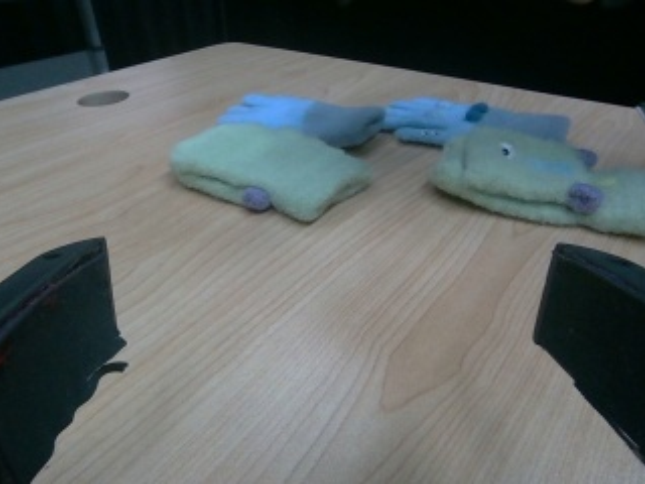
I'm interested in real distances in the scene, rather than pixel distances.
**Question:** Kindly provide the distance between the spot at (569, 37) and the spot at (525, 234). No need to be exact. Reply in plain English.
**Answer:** The distance separating the spot at (569, 37) and the spot at (525, 234) is roughly 36 cm.

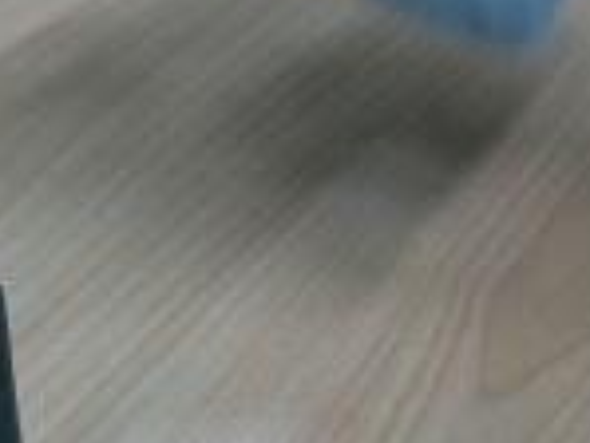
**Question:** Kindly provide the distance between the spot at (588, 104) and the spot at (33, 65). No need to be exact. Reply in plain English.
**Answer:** The distance separating the spot at (588, 104) and the spot at (33, 65) is roughly 14 cm.

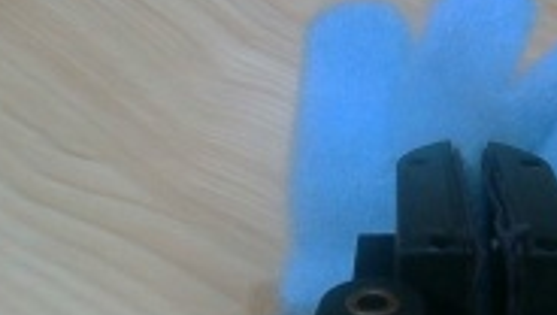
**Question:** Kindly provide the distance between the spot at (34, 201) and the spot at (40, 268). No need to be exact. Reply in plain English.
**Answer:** The distance separating the spot at (34, 201) and the spot at (40, 268) is roughly 2 cm.

